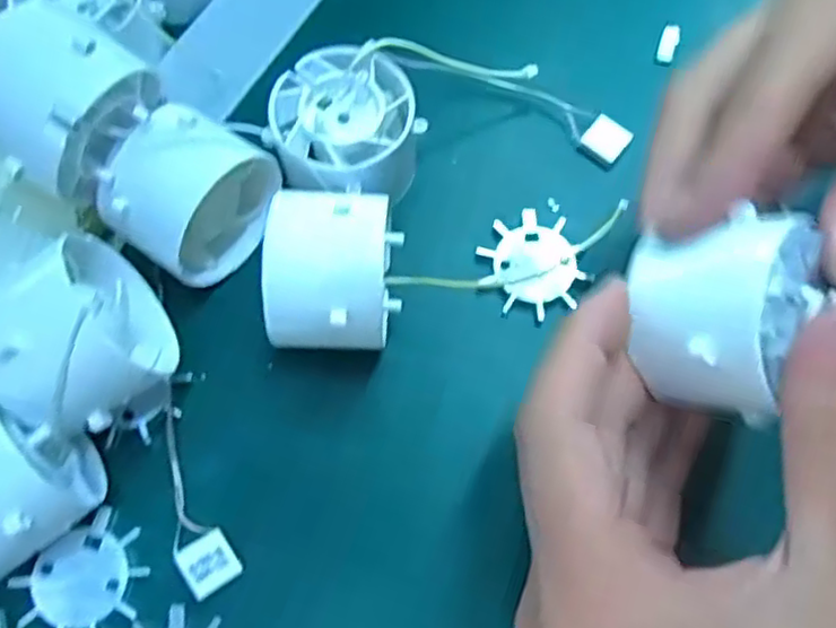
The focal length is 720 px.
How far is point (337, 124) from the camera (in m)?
0.244
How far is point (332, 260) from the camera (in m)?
0.215
